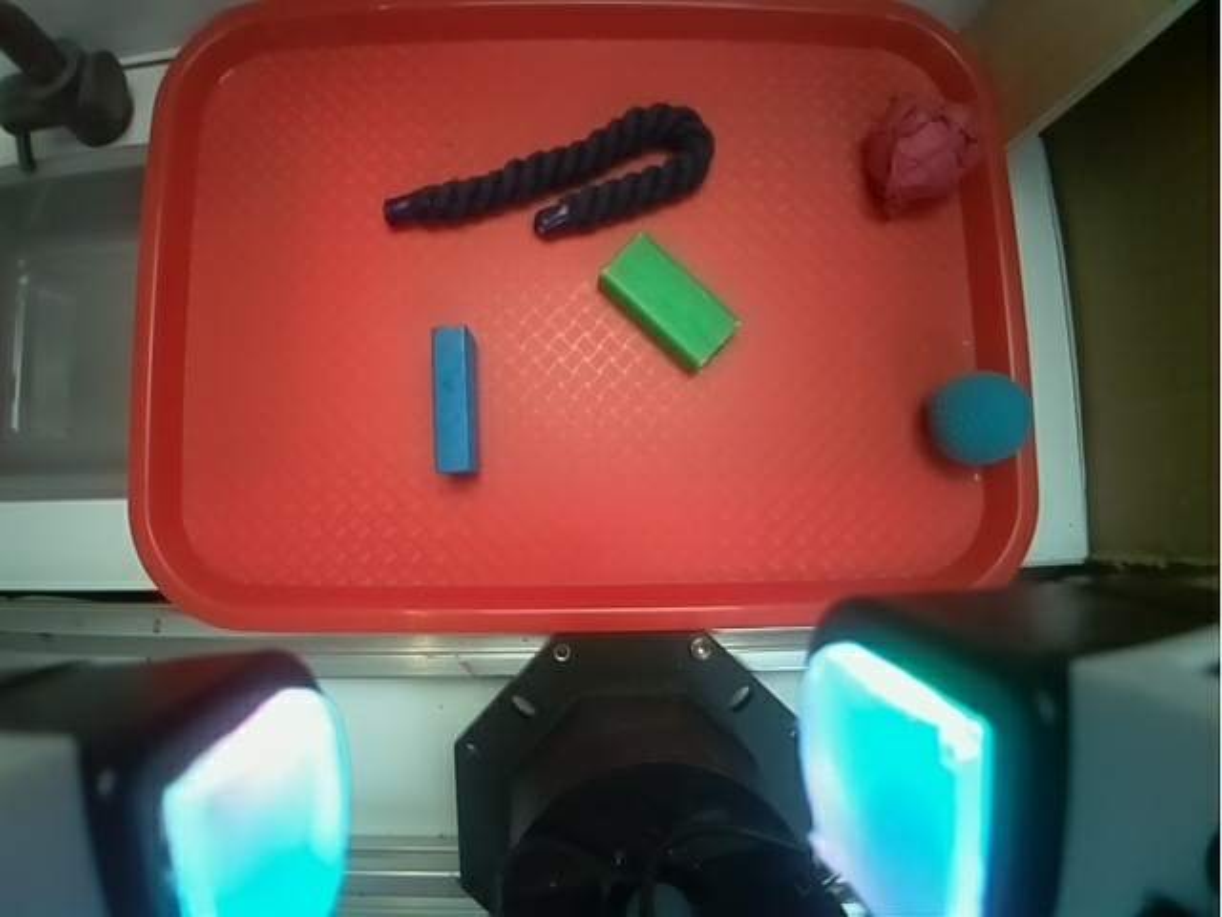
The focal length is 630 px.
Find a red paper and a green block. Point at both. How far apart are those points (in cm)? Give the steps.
Red paper: pixel (921, 155), depth: about 26.7 cm
Green block: pixel (669, 298), depth: about 27.8 cm
Difference in the image plane: about 12.8 cm
Depth difference = 27.8 - 26.7 = 1.1 cm
Distance = sqrt(difference in the image plane^2 + depth difference^2) = sqrt(12.8^2 + 1.1^2) = 12.8 cm
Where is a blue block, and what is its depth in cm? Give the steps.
Location: (455, 400)
Edges: (454, 327), (457, 474)
Apparent size = sqrt((457 - 454)^2 + (474 - 327)^2) = 147 px
True size: about 6.3 cm
Distance from the camera = focal length * true size / apparent size = 630 * 6.3 / 147 = 27.0 cm
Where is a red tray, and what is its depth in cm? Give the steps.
Location: (575, 575)
Edges: (138, 316), (1022, 316)
Apparent size = 1022 - 138 = 884 px
True size: about 40.8 cm
Distance from the camera = focal length * true size / apparent size = 630 * 40.8 / 884 = 29.1 cm
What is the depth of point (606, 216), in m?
0.288
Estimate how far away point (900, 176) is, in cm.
27.3
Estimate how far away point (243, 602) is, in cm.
27.3
